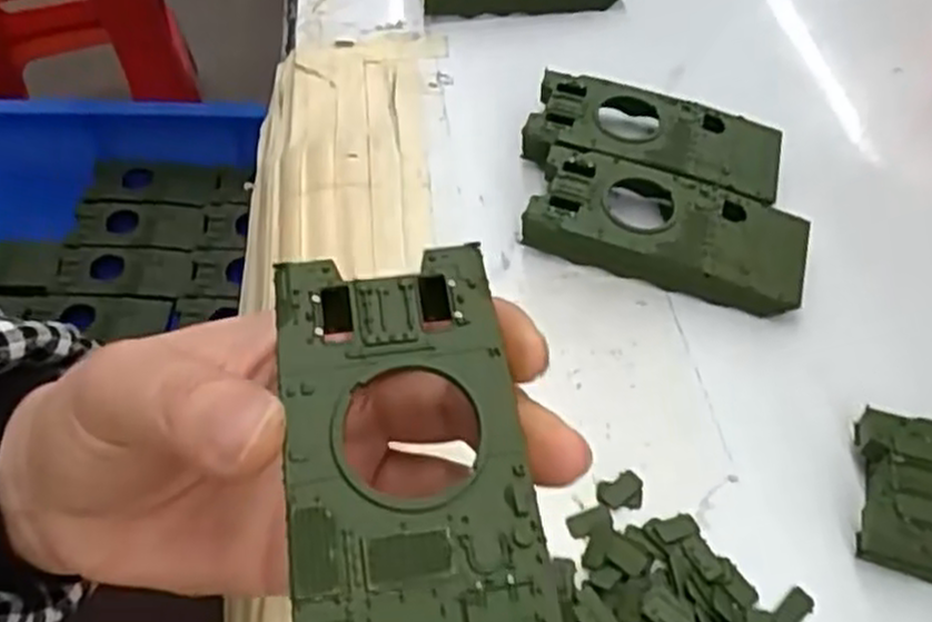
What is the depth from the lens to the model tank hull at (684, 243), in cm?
33.5
